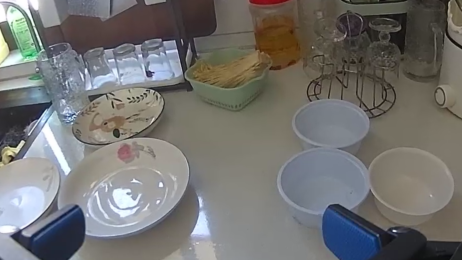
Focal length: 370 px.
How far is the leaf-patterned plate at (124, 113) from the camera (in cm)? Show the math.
True size ~ 18.3 cm
Edge pixels: (72, 128), (163, 103)
Apparent size = sqrt((163 - 72)**2 + (128 - 103)**2) = 94 px
Distance = focal length * true size / apparent size = 370 * 18.3 / 94 = 72.0 cm
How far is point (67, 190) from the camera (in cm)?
52.0
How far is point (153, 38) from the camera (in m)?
0.78
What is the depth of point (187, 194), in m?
0.52
